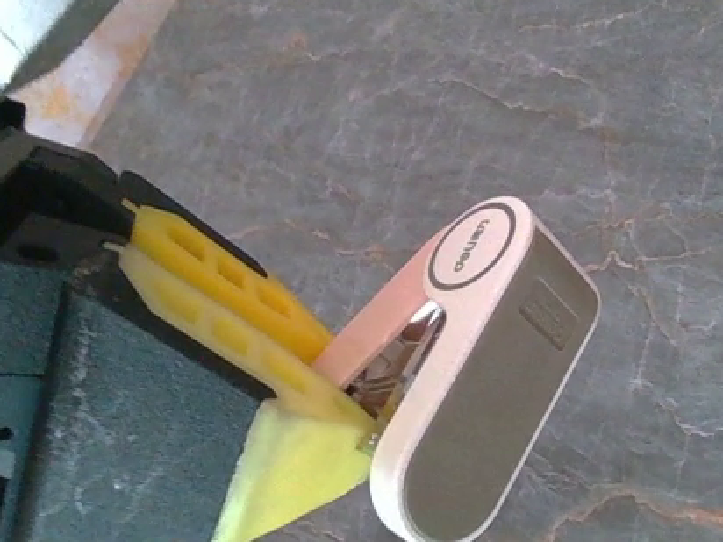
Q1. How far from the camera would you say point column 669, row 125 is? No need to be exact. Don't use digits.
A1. Twenty-eight centimetres

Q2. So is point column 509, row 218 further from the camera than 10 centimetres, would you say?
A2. Yes

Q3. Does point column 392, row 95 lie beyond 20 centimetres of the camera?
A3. Yes

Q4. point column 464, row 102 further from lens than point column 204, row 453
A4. Yes

